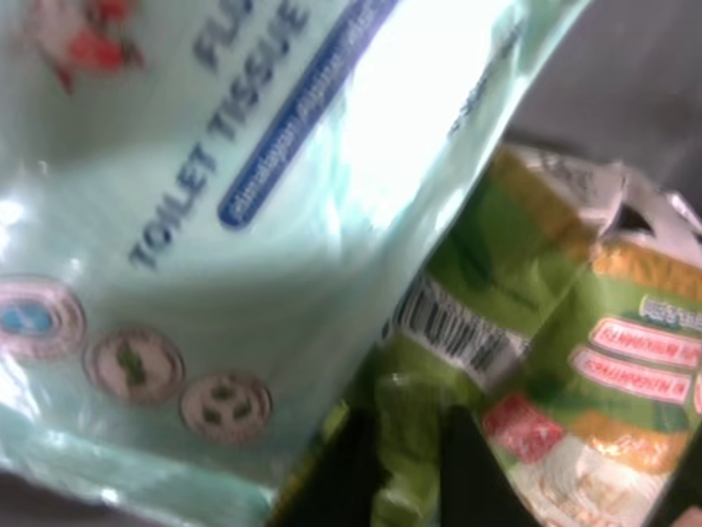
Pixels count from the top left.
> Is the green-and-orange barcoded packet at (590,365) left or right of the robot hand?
right
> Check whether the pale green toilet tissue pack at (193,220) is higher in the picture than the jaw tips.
yes
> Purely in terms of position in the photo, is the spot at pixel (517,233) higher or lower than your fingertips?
higher
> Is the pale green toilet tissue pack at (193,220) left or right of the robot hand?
left
